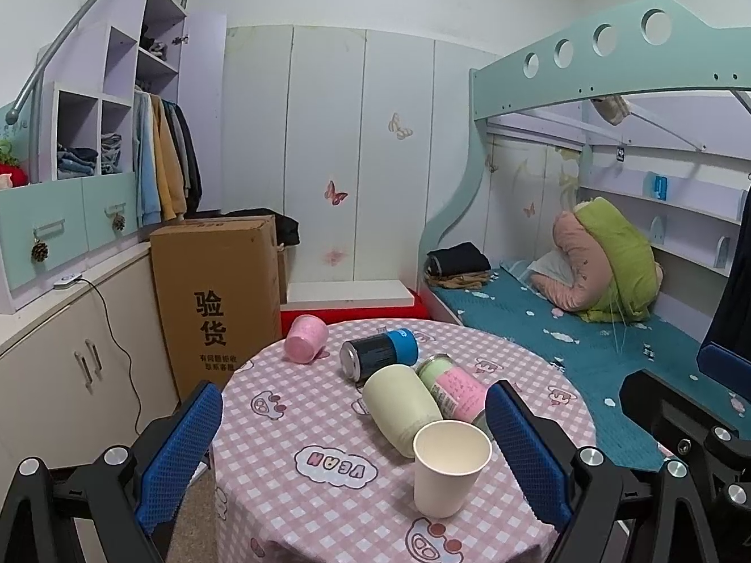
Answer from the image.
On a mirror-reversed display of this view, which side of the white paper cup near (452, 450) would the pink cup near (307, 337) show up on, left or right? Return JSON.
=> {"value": "right"}
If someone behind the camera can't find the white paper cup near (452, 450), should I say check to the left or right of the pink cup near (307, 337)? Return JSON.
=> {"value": "right"}
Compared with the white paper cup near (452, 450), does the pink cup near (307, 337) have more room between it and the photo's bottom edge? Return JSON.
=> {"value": "yes"}
